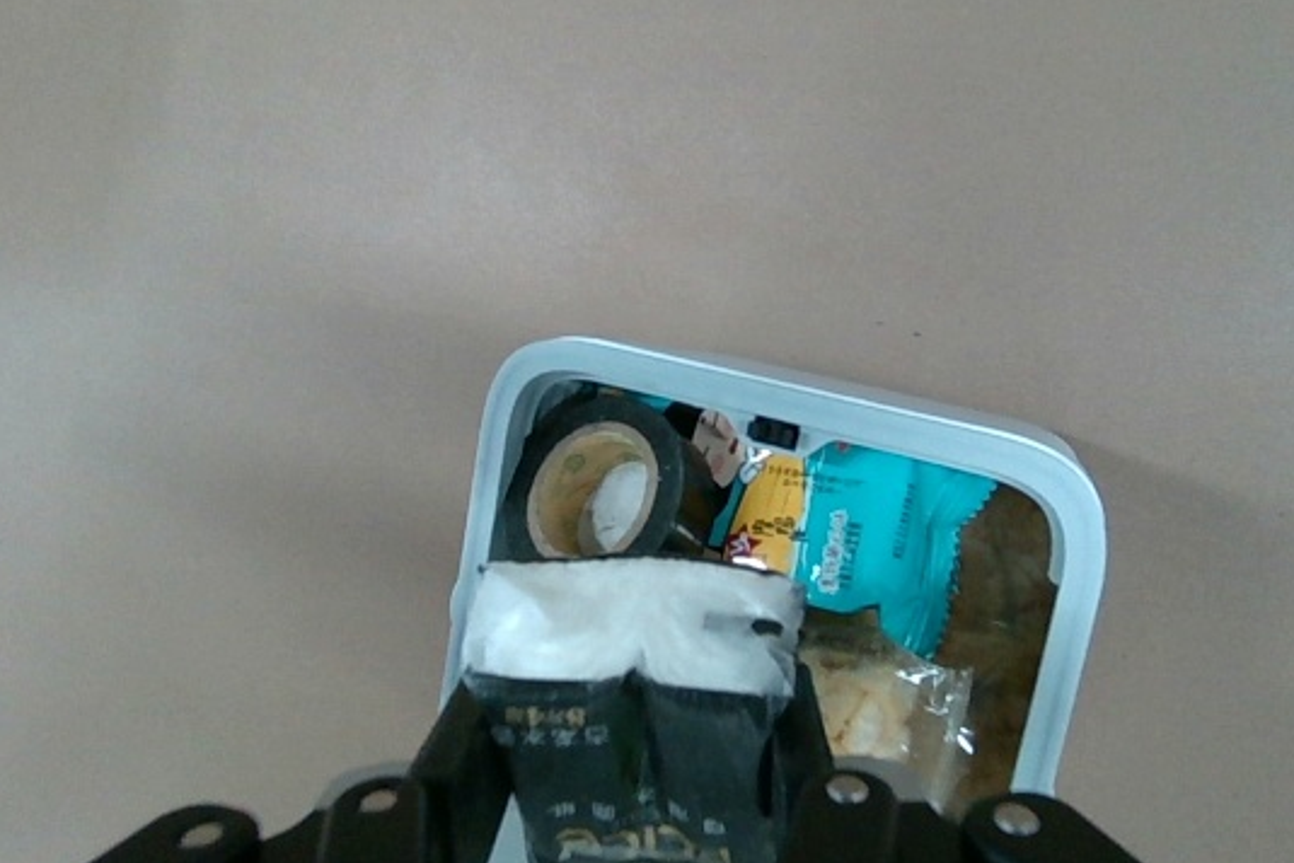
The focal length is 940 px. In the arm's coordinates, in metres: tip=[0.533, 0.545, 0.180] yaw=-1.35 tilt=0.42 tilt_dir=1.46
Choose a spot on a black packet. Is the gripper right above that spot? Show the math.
Black packet: at (639, 755)
Going straight down, the gripper lands at: (633, 711)
Offset right in the picture: about 0.012 m
Offset up in the picture: about 0.002 m
Picture right, in the arm's axes = (cos(yaw), sin(yaw)) = (cos(-1.35), sin(-1.35)) = (0.219, -0.976)
Picture up, in the arm's axes = (-sin(yaw), cos(yaw)) = (0.976, 0.219)
Move = offset right * picture right + offset up * picture up = 0.012 * (0.219, -0.976) + 0.002 * (0.976, 0.219) = (0.005, -0.011) m
New position = tip + move = (0.533, 0.545) + (0.005, -0.011) = (0.538, 0.534) m
Length of the move = sqrt(0.005^2 + (-0.011)^2) = 0.012 m
Lined up (within 0.02 m)? 0.012 < 0.02, so yes
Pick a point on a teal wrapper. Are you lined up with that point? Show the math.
Teal wrapper: at (874, 528)
Going straight down, the gripper lands at: (633, 711)
Offset right in the picture: about 0.028 m
Offset up in the picture: about 0.023 m
Picture right, in the arm's axes = (cos(yaw), sin(yaw)) = (cos(-1.35), sin(-1.35)) = (0.219, -0.976)
Picture up, in the arm's axes = (-sin(yaw), cos(yaw)) = (0.976, 0.219)
Move = offset right * picture right + offset up * picture up = 0.028 * (0.219, -0.976) + 0.023 * (0.976, 0.219) = (0.029, -0.022) m
New position = tip + move = (0.533, 0.545) + (0.029, -0.022) = (0.562, 0.523) m
Length of the move = sqrt(0.029^2 + (-0.022)^2) = 0.036 m
Lined up (within 0.02 m)? 0.036 >= 0.02, so no
